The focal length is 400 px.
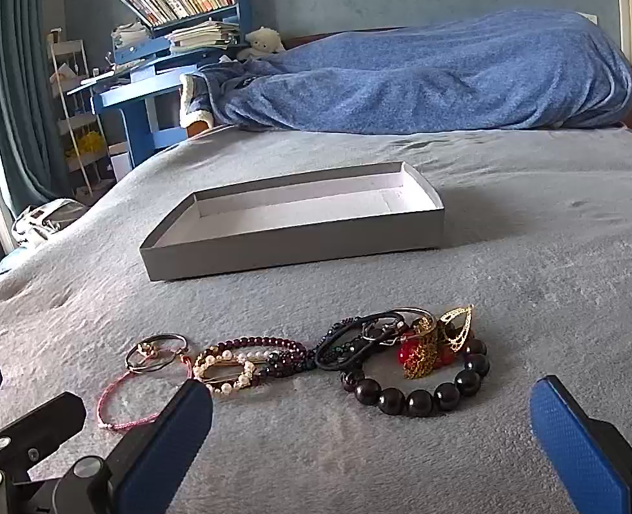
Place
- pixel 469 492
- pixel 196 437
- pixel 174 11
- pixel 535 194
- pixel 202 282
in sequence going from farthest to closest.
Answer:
pixel 174 11, pixel 535 194, pixel 202 282, pixel 469 492, pixel 196 437

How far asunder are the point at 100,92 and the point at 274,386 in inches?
75.98

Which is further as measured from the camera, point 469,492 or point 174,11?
point 174,11

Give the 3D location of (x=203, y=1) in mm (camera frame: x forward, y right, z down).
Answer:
(1576, -579, -1220)

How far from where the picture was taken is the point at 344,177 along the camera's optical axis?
51.7 cm

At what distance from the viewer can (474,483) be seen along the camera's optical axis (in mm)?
142

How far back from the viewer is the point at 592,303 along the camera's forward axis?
0.240 meters

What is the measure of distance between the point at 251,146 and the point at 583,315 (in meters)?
0.899

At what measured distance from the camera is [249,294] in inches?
12.98

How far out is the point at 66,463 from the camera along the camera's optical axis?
0.579ft

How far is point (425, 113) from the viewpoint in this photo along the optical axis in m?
1.018

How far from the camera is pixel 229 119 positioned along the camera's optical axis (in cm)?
117.3

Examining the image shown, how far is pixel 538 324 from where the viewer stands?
0.234 m

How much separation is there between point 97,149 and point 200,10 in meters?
1.023

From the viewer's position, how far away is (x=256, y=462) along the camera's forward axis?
175 mm

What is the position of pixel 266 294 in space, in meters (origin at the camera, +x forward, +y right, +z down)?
(0.326, -0.041, 0.031)

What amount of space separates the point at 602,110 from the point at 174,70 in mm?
1587

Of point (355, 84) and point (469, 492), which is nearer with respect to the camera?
point (469, 492)

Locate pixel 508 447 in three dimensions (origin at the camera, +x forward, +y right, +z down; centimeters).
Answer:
(15.4, 8.8, 8.9)

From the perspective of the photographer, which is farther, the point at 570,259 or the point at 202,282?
the point at 202,282

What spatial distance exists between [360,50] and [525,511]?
1.388 m

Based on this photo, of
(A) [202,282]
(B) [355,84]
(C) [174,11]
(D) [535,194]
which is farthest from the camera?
(C) [174,11]

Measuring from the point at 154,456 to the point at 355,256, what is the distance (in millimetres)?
297
